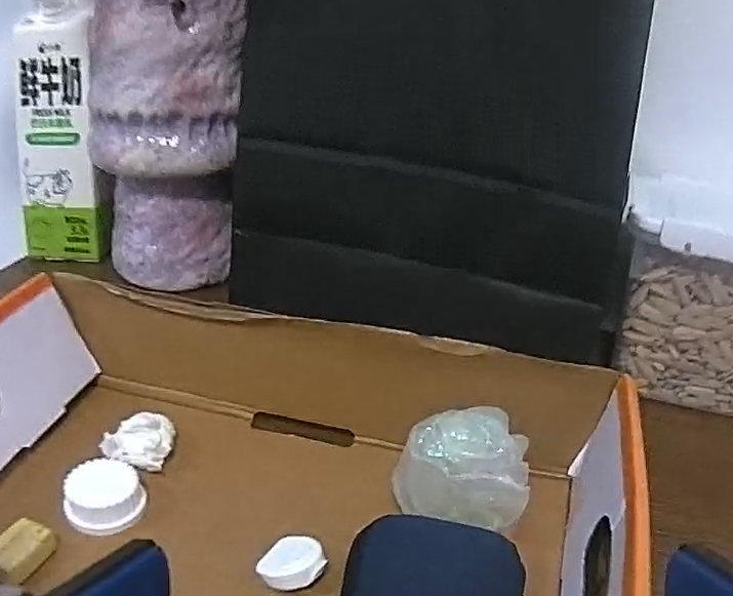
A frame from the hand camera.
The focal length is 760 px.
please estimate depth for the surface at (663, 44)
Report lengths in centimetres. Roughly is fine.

48 cm

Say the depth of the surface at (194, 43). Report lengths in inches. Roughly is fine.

19 in

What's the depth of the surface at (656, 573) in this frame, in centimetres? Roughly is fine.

33 cm

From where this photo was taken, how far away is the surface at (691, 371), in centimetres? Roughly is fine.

45 cm

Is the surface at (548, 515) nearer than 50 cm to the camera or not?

yes

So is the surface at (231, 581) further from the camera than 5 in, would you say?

yes

